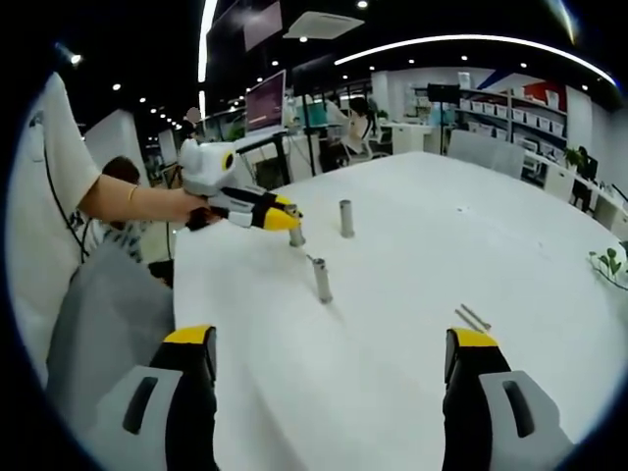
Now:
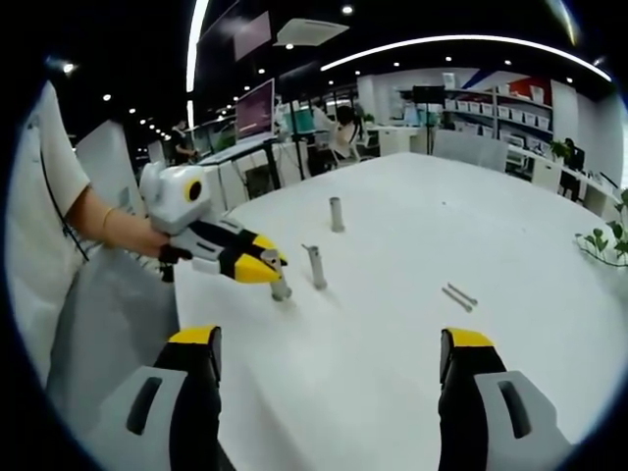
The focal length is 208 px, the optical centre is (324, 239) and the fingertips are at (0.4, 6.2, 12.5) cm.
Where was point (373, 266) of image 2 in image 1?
[383, 278]
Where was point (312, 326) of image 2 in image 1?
[316, 334]
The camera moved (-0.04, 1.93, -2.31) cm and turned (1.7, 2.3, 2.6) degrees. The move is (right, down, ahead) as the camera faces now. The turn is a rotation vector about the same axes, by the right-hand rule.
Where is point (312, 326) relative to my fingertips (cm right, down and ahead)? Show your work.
Match in image 1: (316, 334)
Lens distortion: too large to triangulate
Estimated depth ≈ 22.6 cm
Right of the camera ≈ -1.4 cm
Down from the camera ≈ 10.0 cm
Offset = (right, down, depth) − fingertips = (-1.4, 10.0, 22.6) − (0.4, 6.2, 12.5) = (-1.8, 3.8, 10.1) cm
Between the fingers? no
